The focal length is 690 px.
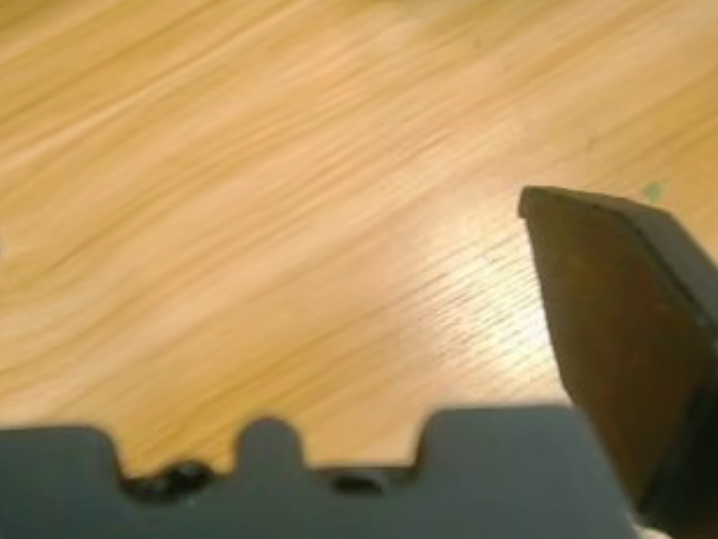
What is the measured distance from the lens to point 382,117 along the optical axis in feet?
0.931

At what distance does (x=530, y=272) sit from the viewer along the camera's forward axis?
11.39 inches

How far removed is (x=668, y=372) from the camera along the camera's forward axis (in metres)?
0.087

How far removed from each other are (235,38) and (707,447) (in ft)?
0.784

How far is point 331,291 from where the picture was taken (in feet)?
0.892

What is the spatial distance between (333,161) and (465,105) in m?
0.059

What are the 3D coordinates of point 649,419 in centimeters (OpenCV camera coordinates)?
(3.5, 1.8, 9.0)

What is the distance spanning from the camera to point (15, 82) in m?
0.255

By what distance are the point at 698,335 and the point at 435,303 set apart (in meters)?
0.198

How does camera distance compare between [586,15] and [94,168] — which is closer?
[94,168]

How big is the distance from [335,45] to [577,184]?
0.113 meters

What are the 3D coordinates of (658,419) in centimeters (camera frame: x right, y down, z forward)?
(3.5, 1.8, 8.8)

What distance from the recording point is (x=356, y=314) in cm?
27.3

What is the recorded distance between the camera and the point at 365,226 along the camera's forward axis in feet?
0.910

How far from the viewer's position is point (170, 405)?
25.4 cm

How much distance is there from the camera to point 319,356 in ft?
0.880

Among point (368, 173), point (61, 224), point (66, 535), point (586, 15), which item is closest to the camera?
point (66, 535)

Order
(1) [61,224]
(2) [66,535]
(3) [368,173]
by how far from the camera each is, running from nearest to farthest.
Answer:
(2) [66,535] < (1) [61,224] < (3) [368,173]

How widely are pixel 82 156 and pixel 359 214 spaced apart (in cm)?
11.1

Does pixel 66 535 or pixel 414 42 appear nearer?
pixel 66 535

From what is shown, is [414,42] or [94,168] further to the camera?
[414,42]

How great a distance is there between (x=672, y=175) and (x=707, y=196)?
0.017 meters

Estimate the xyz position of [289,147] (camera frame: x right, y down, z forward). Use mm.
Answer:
(-28, -49, 275)
